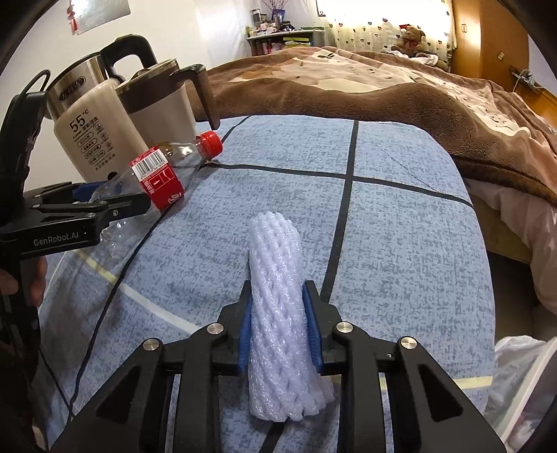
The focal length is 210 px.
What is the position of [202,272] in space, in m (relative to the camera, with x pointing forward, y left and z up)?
(0.145, 0.053, -0.027)

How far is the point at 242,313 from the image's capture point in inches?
3.50

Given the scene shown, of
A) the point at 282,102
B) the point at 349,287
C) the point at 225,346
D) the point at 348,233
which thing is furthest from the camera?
the point at 282,102

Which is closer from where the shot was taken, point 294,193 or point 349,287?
point 349,287

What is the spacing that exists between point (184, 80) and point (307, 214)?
0.682ft

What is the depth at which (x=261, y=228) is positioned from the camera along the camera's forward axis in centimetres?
12.5

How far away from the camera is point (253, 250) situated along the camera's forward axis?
0.119 meters

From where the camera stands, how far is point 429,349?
8.7 cm

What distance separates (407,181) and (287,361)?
0.178 m

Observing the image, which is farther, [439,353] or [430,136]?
[430,136]

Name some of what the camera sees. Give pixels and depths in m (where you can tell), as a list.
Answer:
- brown blanket [383,83]: 0.507 m
- plastic bag [509,371]
- white foam net sleeve [278,307]

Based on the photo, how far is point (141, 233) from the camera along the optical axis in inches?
7.02

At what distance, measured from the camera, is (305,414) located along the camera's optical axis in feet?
0.223

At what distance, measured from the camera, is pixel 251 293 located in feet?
0.346

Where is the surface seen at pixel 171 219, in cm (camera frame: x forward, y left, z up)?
(18.2, 9.8, 1.4)

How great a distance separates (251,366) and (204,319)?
5.4 centimetres

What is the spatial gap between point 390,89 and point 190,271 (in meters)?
0.488

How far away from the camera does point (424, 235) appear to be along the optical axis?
0.132m
